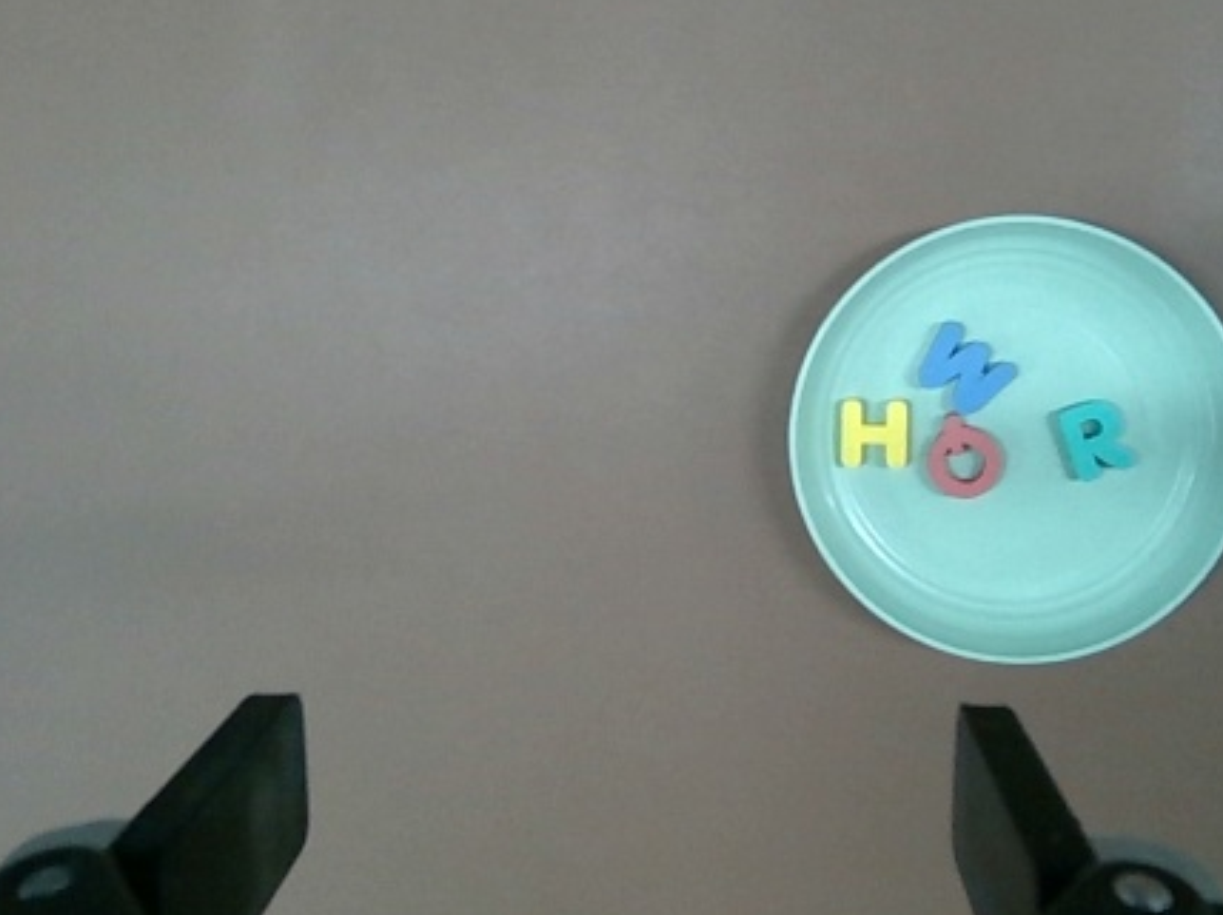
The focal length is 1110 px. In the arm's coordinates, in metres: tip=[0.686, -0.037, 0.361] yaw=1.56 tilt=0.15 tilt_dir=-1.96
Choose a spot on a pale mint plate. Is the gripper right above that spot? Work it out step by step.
Pale mint plate: at (1044, 543)
Where the gripper would land: (783, 453)
Error right in the picture ~ 0.118 m
Error up in the picture ~ -0.045 m
Picture right, in the arm's axes = (cos(yaw), sin(yaw)) = (cos(1.56), sin(1.56)) = (0.011, 1.000)
Picture up, in the arm's axes = (-sin(yaw), cos(yaw)) = (-1.000, 0.011)
Move = error right * picture right + error up * picture up = 0.118 * (0.011, 1.000) + (-0.045) * (-1.000, 0.011) = (0.046, 0.118) m
Target = tip + move = (0.686, -0.037) + (0.046, 0.118) = (0.732, 0.081) m
Length of the move = sqrt(0.046**2 + 0.118**2) = 0.127 m
Lined up (within 0.02 m)? 0.127 >= 0.02, so no
